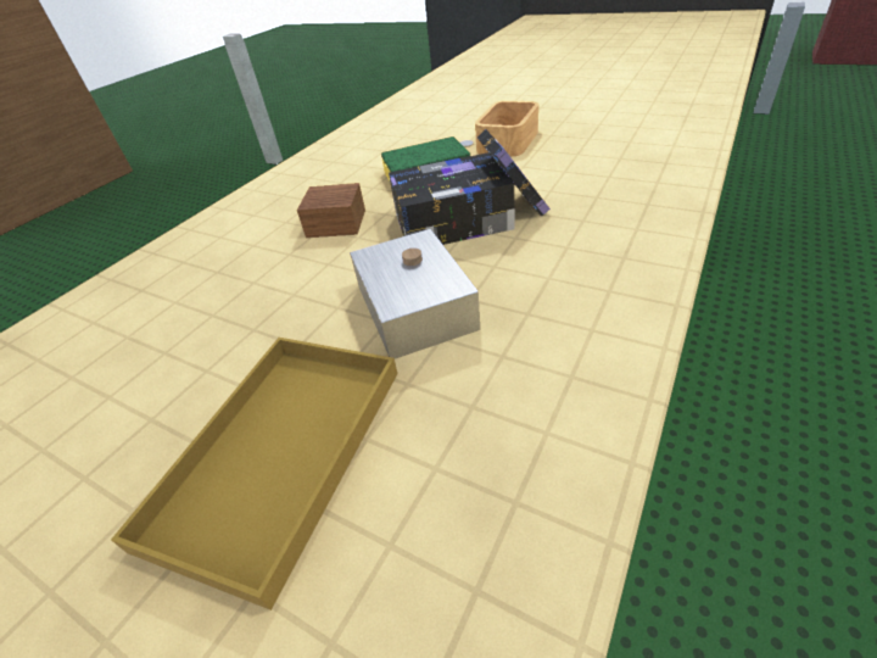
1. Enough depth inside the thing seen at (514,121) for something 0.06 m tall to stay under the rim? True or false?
false
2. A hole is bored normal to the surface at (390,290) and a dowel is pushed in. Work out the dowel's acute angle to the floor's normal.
0°
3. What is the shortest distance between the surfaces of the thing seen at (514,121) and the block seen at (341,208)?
0.17 m
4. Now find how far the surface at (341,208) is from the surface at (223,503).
0.28 m
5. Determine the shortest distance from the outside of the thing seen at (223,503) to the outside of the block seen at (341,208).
0.16 m
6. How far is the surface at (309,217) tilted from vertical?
0°
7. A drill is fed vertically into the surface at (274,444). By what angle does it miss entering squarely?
0°
